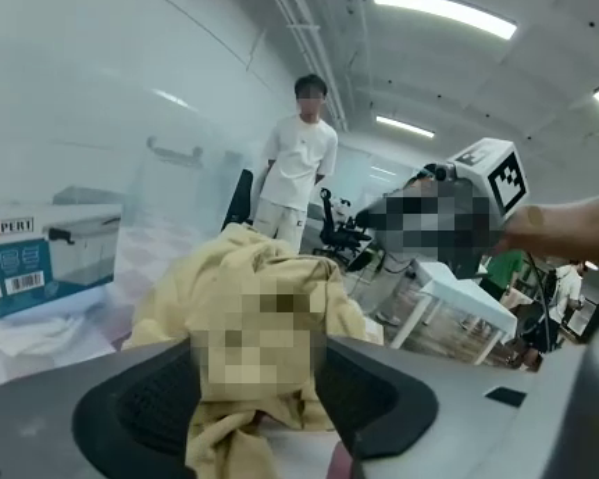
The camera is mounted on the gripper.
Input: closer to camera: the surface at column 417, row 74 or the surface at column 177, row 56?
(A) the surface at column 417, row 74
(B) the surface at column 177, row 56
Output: B
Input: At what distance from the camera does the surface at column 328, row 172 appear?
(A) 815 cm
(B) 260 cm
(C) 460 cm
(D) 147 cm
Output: D
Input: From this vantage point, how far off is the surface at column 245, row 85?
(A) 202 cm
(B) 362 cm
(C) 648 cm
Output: A
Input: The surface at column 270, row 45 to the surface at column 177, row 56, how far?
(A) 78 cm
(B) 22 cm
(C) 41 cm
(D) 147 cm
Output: D
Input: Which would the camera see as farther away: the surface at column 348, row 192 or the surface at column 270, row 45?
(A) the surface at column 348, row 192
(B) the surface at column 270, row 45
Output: A
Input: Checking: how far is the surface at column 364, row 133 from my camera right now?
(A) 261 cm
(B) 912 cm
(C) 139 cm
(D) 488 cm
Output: D
